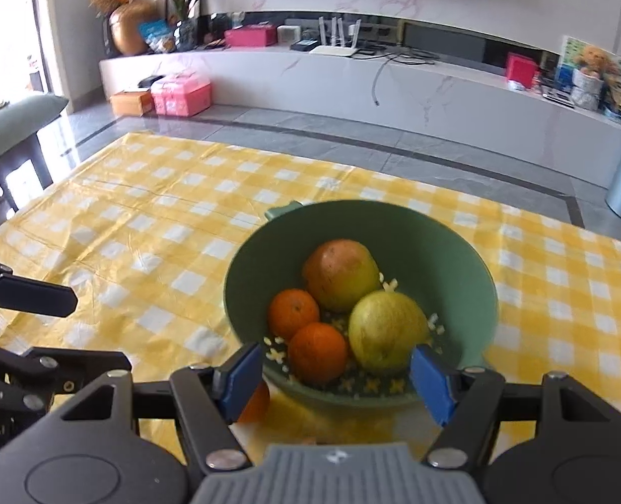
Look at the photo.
### Judging by depth only, is pixel (171, 60) nearer to the viewer than pixel (402, 226)? Reply YES or NO.
NO

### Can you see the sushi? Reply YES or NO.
NO

